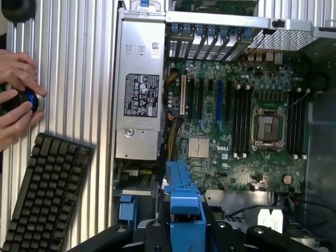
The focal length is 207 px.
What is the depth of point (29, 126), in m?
0.464
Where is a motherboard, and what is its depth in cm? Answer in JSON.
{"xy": [241, 132], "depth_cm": 46.4}
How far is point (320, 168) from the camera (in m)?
0.428
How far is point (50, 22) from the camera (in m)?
0.482
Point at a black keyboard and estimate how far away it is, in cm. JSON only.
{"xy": [44, 195], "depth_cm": 44.8}
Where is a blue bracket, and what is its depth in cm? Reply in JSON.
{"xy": [184, 201], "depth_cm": 12.5}
